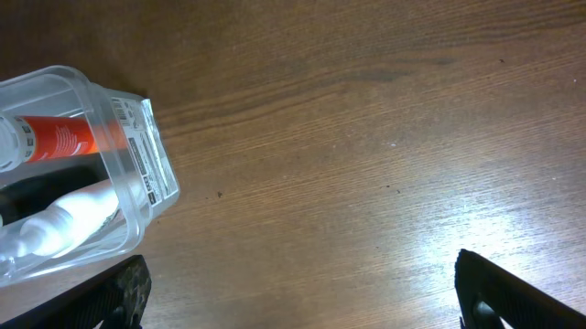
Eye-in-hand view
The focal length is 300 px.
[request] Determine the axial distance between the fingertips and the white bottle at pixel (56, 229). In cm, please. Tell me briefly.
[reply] Looks like 8.3 cm.
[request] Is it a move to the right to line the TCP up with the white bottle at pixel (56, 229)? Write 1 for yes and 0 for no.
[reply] 0
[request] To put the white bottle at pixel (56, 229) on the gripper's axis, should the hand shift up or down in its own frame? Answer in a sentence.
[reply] It's down.
